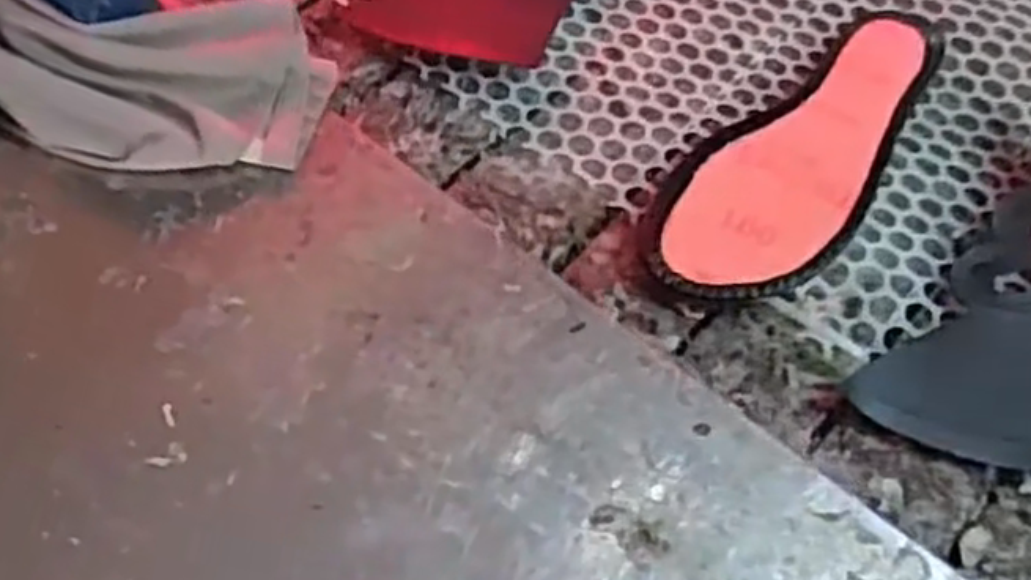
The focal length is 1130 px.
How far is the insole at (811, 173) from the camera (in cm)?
54.9
